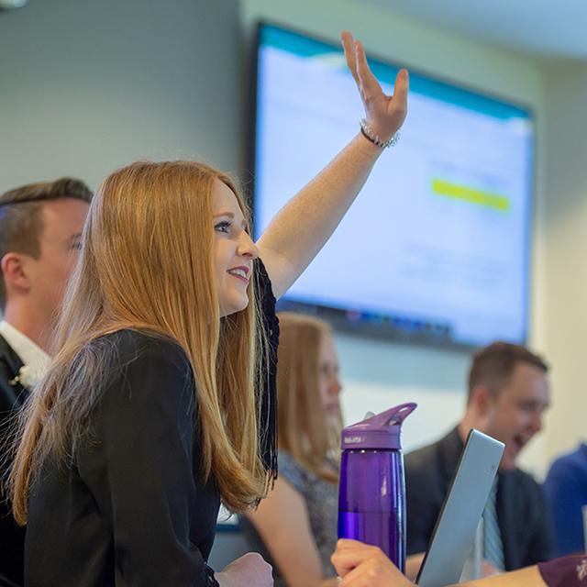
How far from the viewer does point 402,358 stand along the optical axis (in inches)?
253

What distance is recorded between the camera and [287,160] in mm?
5814

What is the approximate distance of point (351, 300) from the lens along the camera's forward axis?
6046mm

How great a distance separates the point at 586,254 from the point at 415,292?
999mm

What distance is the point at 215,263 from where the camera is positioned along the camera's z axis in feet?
7.60

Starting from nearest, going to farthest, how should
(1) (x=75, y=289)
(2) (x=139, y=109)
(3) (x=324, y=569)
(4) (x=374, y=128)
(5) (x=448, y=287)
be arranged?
1. (1) (x=75, y=289)
2. (4) (x=374, y=128)
3. (3) (x=324, y=569)
4. (2) (x=139, y=109)
5. (5) (x=448, y=287)

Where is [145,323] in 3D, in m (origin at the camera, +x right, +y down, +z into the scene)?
(-0.17, 0.03, 2.20)

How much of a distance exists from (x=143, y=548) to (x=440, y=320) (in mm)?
4626

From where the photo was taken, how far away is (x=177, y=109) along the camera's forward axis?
546 centimetres

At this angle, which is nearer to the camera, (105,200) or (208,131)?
(105,200)

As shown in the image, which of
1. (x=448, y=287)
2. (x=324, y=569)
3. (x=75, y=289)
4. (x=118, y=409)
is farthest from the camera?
(x=448, y=287)

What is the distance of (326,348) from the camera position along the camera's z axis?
4.87 meters

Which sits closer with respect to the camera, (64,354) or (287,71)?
(64,354)

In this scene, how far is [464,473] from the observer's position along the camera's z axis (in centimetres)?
238

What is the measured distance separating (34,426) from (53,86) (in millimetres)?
2815

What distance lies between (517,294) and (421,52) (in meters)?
1.00

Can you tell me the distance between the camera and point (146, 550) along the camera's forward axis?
6.37 feet

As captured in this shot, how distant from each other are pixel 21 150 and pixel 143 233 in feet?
8.46

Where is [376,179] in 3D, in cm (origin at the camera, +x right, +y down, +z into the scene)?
(27, -38, 626)

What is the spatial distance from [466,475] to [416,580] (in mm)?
169

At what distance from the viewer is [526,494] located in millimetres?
5301

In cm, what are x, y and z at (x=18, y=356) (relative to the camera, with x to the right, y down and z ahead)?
(-49, 11, 337)

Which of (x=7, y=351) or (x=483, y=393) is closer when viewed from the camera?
(x=7, y=351)
